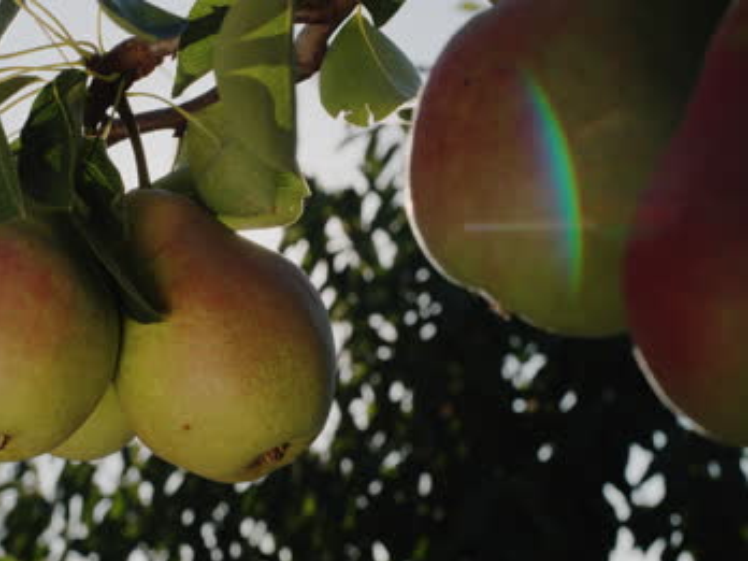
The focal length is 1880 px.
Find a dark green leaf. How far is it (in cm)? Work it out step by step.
Position in the image: (110, 231)
Edges: (84, 140), (142, 321)
Size in the image = √((142 - 84)² + (321 - 140)²) = 190 px
Physical size ≈ 5.8 cm
Depth = focal length × physical size / size in the image = 1880 × 5.8 / 190 = 57.4 cm
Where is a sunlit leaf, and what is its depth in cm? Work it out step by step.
Position in the image: (366, 74)
Edges: (351, 18), (379, 119)
Size in the image = √((379 - 351)² + (119 - 18)²) = 105 px
Physical size ≈ 3.6 cm
Depth = focal length × physical size / size in the image = 1880 × 3.6 / 105 = 64.5 cm
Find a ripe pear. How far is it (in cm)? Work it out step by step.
Position in the image: (222, 347)
Edges: (175, 194), (263, 476)
Size in the image = √((263 - 175)² + (476 - 194)²) = 295 px
Physical size ≈ 8.6 cm
Depth = focal length × physical size / size in the image = 1880 × 8.6 / 295 = 54.8 cm
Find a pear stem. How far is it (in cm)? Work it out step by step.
Position in the image: (134, 140)
Edges: (123, 93), (147, 185)
Size in the image = √((147 - 123)² + (185 - 93)²) = 95 px
Physical size ≈ 3.0 cm
Depth = focal length × physical size / size in the image = 1880 × 3.0 / 95 = 59.4 cm
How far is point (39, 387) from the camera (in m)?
0.531
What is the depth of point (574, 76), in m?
0.413
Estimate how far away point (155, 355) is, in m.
0.545
